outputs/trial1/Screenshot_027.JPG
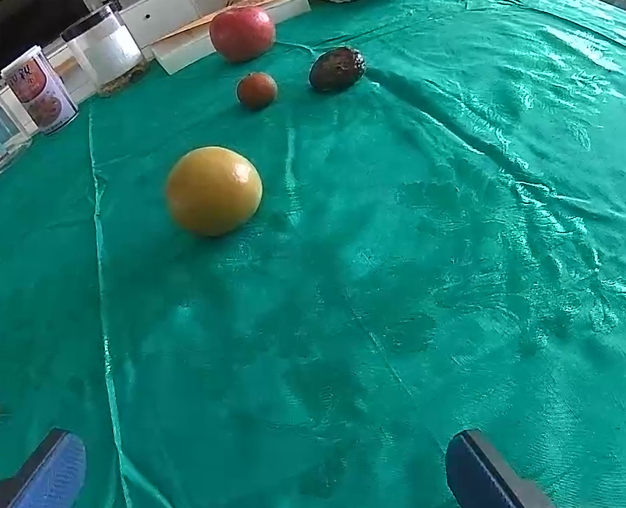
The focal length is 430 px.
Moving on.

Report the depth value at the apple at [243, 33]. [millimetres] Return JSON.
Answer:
{"answer_mm": 399}
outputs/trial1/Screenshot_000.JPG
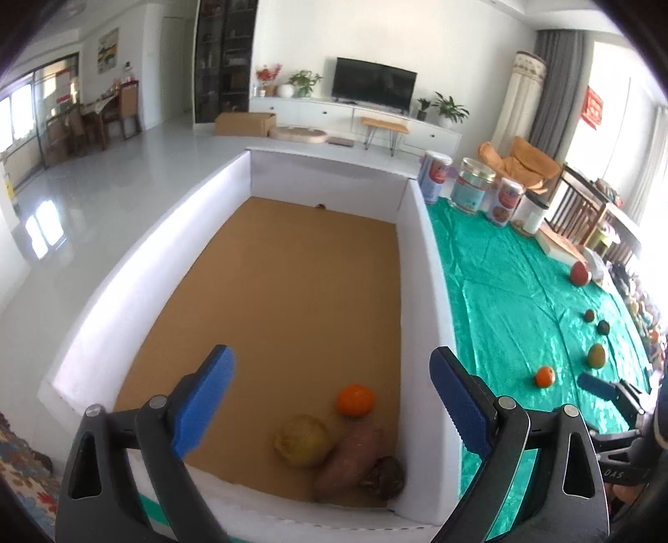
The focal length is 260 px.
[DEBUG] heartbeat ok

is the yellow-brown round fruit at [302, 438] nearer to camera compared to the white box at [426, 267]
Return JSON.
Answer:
{"answer": true}
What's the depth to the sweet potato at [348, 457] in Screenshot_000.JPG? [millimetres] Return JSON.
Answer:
{"answer_mm": 162}
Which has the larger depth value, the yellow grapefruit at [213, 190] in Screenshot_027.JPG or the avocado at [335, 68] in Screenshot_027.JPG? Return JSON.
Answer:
{"answer": "avocado"}
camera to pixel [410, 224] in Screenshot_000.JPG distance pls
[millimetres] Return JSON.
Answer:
{"answer_mm": 345}
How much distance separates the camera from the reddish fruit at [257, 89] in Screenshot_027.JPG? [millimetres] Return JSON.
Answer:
{"answer_mm": 322}
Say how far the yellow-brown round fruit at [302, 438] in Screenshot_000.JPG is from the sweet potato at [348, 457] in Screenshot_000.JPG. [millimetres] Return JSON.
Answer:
{"answer_mm": 39}
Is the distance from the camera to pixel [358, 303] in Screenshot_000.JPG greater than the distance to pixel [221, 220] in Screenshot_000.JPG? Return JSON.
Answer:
{"answer": false}
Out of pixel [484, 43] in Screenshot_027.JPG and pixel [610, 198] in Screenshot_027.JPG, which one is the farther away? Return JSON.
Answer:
{"answer": "pixel [484, 43] in Screenshot_027.JPG"}
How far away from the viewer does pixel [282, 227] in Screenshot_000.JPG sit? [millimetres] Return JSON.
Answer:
{"answer_mm": 404}
